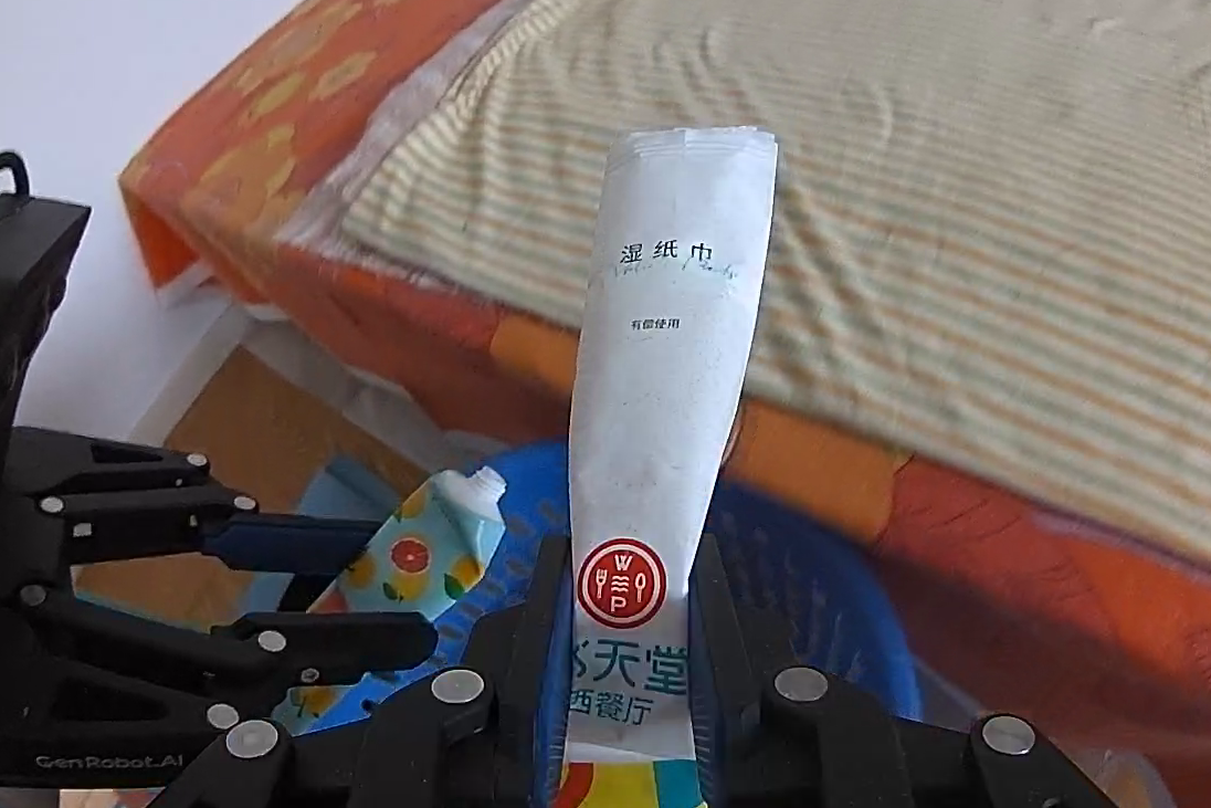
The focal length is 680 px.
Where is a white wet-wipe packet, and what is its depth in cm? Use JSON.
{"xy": [682, 233], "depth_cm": 13.1}
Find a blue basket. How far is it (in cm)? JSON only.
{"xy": [792, 567], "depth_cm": 26.6}
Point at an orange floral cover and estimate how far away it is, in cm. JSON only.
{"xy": [1136, 678], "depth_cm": 14.8}
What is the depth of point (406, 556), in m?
0.188
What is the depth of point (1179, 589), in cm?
14.5
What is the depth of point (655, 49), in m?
0.336
